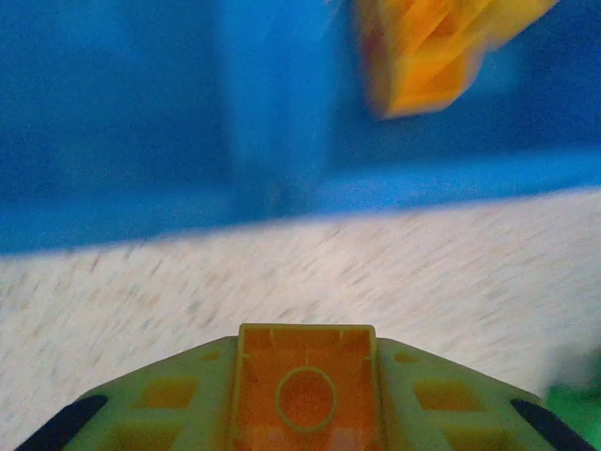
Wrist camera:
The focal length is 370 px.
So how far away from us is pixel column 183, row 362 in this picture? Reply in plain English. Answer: Measured from the camera, pixel column 183, row 362 is 7.6 cm away.
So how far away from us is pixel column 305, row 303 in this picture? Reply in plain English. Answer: Measured from the camera, pixel column 305, row 303 is 17.7 cm away.
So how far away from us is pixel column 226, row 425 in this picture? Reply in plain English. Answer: Measured from the camera, pixel column 226, row 425 is 6.9 cm away.
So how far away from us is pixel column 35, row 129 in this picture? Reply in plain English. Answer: Measured from the camera, pixel column 35, row 129 is 16.2 cm away.
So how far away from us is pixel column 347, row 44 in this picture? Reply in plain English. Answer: Measured from the camera, pixel column 347, row 44 is 17.9 cm away.
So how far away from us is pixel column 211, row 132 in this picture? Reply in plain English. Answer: Measured from the camera, pixel column 211, row 132 is 17.1 cm away.
